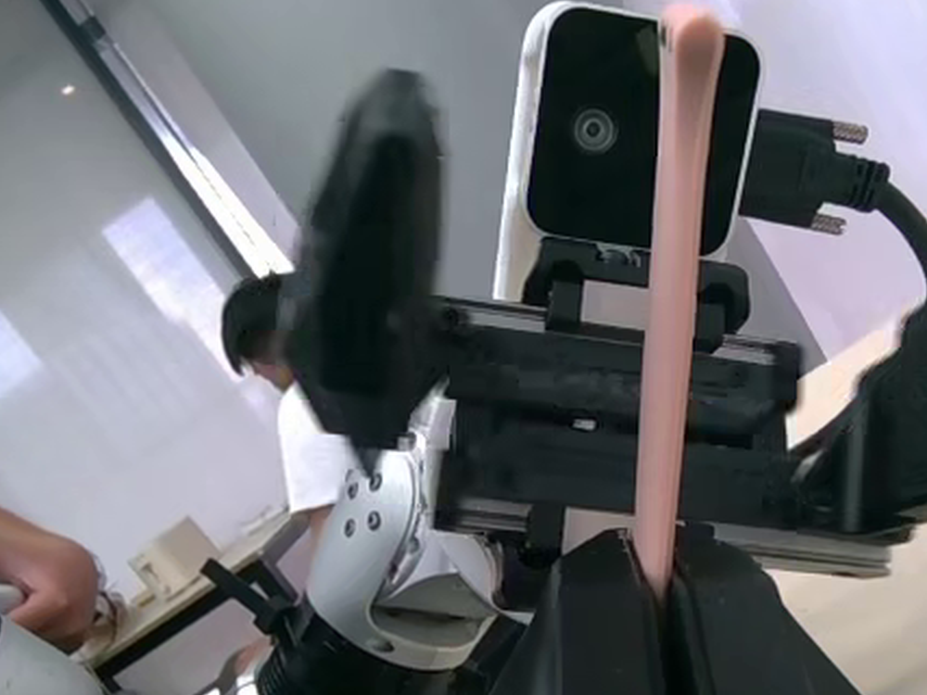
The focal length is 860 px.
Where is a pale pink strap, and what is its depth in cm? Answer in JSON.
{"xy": [691, 35], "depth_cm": 7.5}
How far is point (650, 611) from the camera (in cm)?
7.4
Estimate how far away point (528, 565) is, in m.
0.134
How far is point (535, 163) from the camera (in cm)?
15.4
